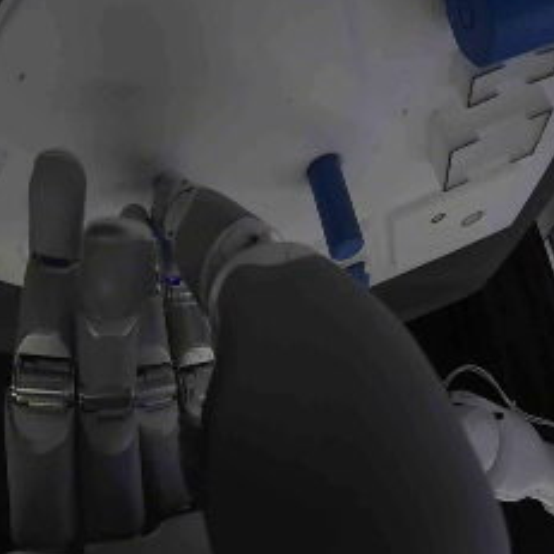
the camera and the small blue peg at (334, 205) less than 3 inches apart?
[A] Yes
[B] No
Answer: [B]
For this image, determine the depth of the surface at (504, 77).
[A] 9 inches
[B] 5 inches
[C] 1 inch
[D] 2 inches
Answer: [B]
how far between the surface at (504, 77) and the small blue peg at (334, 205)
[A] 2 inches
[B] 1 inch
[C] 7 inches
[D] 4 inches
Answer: [D]
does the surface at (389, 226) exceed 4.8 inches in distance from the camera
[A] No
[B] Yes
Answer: [B]
